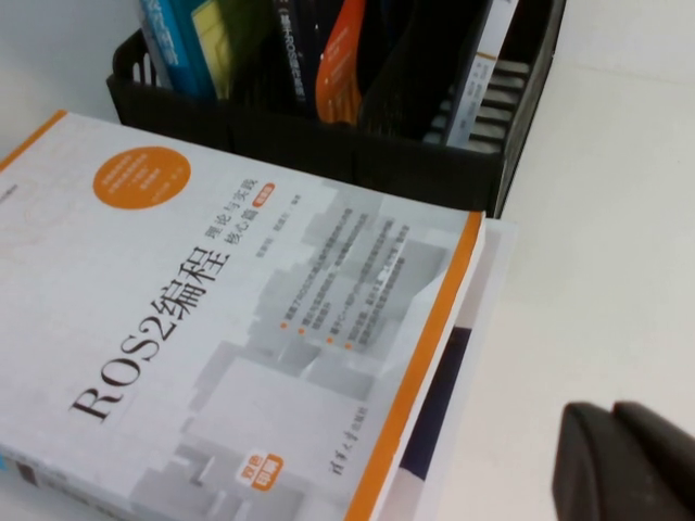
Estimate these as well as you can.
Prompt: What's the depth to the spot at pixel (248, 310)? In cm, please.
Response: 29.4 centimeters.

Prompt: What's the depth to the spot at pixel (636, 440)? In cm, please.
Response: 9.9 centimeters.

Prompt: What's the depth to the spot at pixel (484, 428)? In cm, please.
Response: 34.7 centimeters.

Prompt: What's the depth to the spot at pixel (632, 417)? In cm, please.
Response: 10.8 centimeters.

